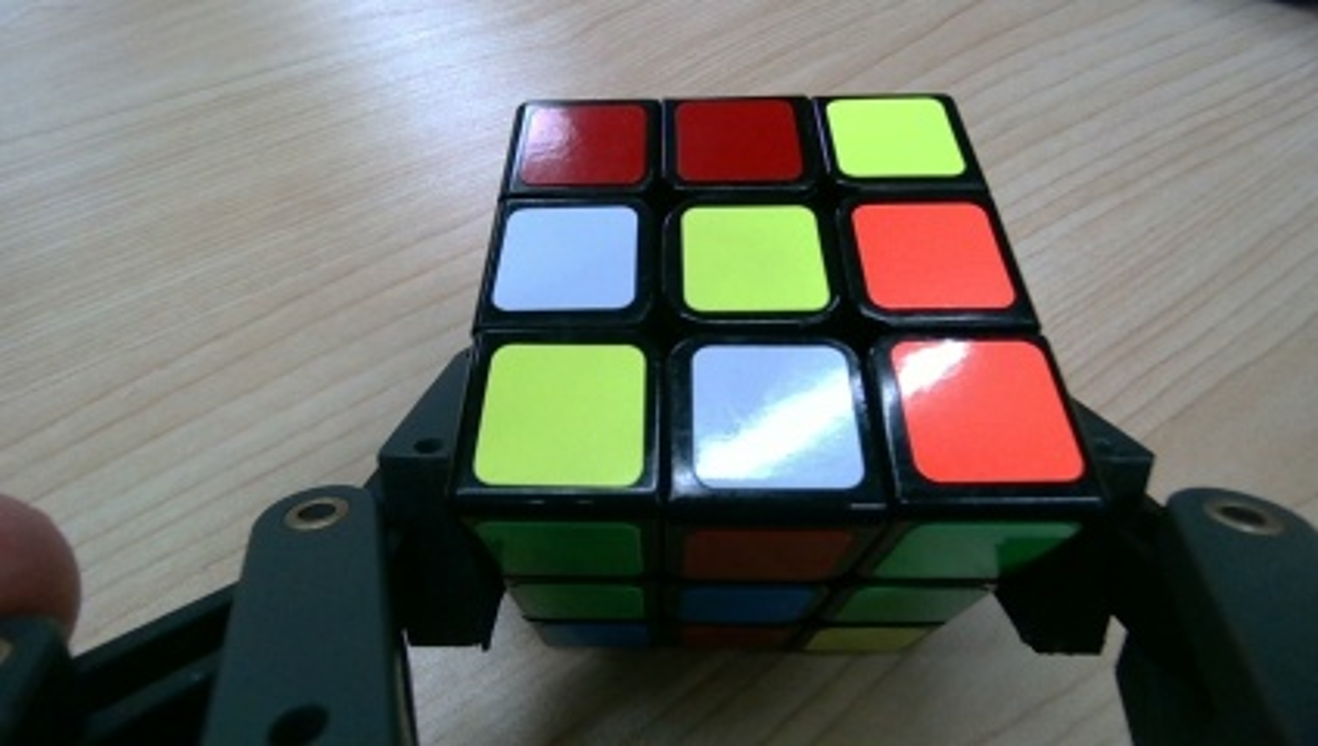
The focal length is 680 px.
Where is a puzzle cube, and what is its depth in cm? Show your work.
Position in the image: (763, 312)
Endpoints: (471, 380), (1059, 369)
Apparent span = sqrt((1059 - 471)^2 + (380 - 369)^2) = 588 px
Physical span ≈ 5.5 cm
Distance from the camera = focal length * physical span / apparent span = 680 * 5.5 / 588 = 6.4 cm
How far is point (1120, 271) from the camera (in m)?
0.142
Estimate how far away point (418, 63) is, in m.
0.186
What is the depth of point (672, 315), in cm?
6.8
